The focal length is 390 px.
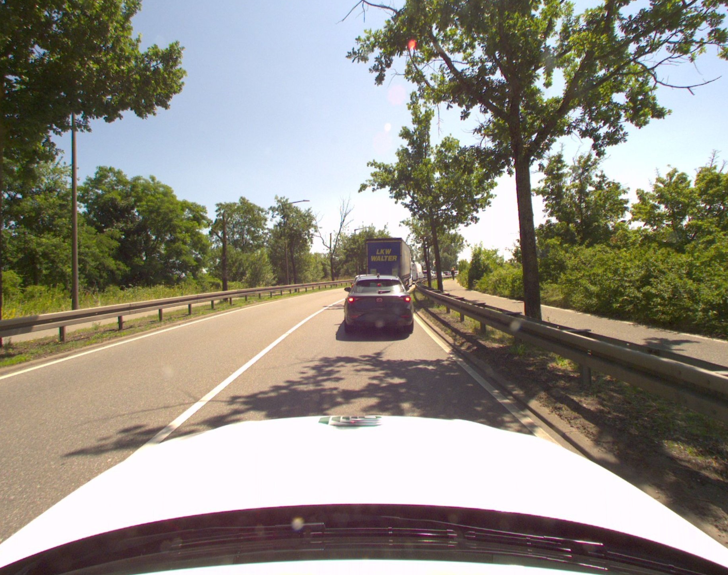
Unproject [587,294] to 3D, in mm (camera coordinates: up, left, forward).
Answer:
(-182, -6539, 11842)

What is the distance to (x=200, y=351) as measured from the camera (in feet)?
24.9

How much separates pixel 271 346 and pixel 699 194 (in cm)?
1261

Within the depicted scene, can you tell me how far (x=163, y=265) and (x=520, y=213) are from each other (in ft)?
103

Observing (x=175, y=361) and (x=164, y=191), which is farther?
(x=164, y=191)

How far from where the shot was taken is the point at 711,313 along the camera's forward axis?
764 cm

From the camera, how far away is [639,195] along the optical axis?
12473 millimetres

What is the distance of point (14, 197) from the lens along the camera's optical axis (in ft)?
75.4

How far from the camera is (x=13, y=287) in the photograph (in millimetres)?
17953

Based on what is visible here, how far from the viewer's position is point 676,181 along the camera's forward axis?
11646 mm

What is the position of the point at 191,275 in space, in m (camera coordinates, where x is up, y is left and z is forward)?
(1.21, 16.81, 36.74)

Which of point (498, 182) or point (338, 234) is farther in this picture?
point (338, 234)

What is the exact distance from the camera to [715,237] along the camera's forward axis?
1007 cm

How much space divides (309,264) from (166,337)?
36.0m

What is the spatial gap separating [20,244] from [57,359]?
1939 cm

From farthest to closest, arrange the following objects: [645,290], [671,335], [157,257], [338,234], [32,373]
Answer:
1. [338,234]
2. [157,257]
3. [645,290]
4. [671,335]
5. [32,373]

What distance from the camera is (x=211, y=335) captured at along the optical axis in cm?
982

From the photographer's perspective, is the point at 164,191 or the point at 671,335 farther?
the point at 164,191

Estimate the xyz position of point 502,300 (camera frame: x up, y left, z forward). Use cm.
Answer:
(-52, -572, 1667)

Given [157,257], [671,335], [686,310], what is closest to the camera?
[671,335]

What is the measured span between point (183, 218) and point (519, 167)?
1311 inches

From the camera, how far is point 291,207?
3137 centimetres

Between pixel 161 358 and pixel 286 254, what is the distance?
31844 mm
